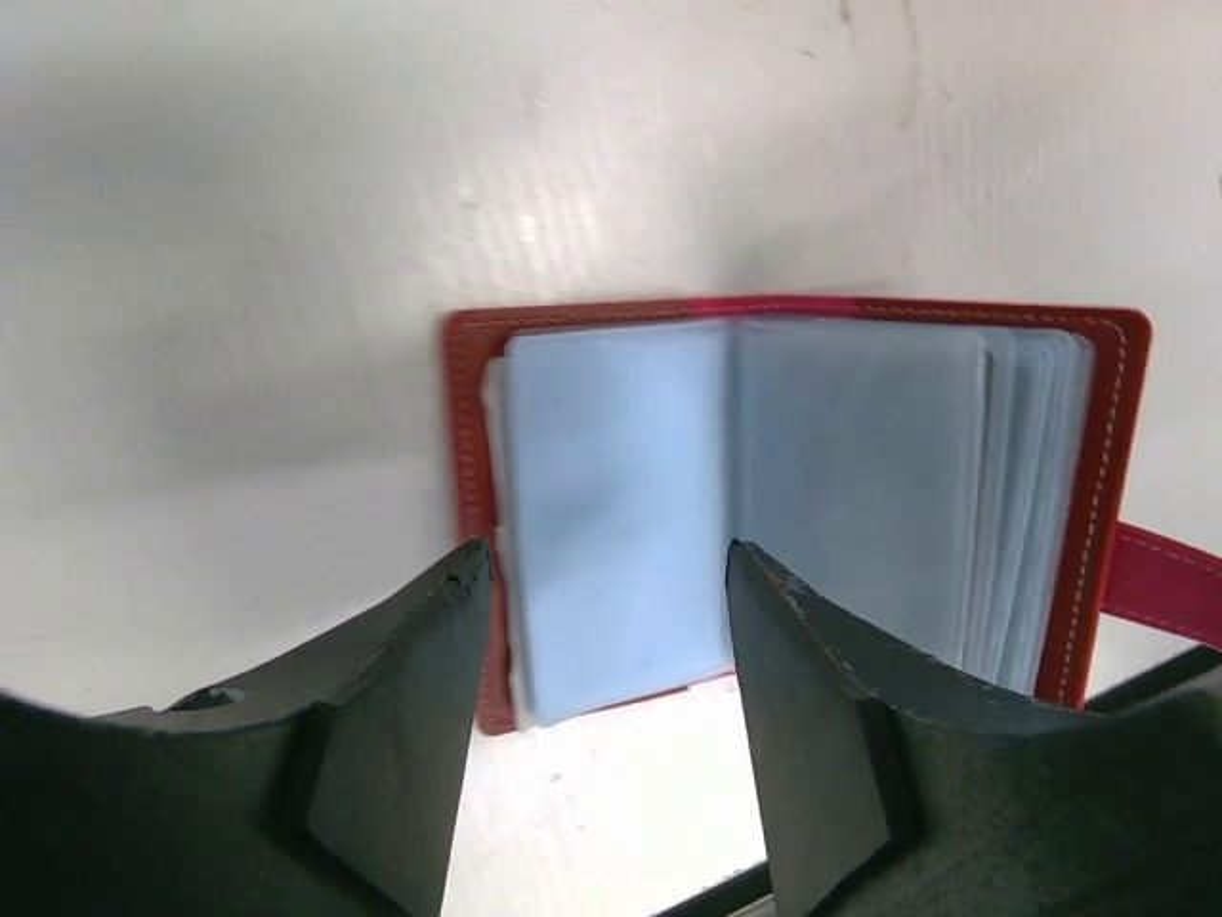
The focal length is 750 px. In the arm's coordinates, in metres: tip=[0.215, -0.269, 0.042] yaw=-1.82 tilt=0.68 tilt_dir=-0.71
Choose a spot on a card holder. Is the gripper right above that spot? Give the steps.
Card holder: at (1028, 344)
Spot straight below the gripper: (566, 510)
Gap right in the image ≈ 0.076 m
Gap up in the image ≈ 0.042 m
Image right, in the arm's axes = (cos(yaw), sin(yaw)) = (cos(-1.82), sin(-1.82)) = (-0.247, -0.969)
Image up, in the arm's axes = (-sin(yaw), cos(yaw)) = (0.969, -0.247)
Move = gap right * image right + gap up * image up = 0.076 * (-0.247, -0.969) + 0.042 * (0.969, -0.247) = (0.022, -0.084) m
Target = tip + move = (0.215, -0.269) + (0.022, -0.084) = (0.237, -0.353) m
Distance to move = sqrt(0.022^2 + (-0.084)^2) = 0.087 m
Lined up (within 0.02 m)? 0.087 >= 0.02, so no
